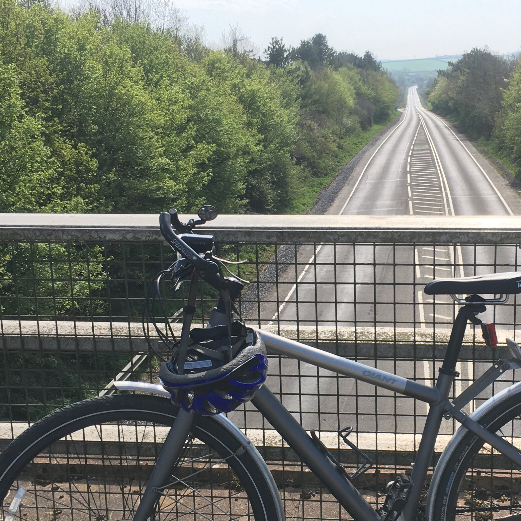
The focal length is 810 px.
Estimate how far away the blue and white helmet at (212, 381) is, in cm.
254.9
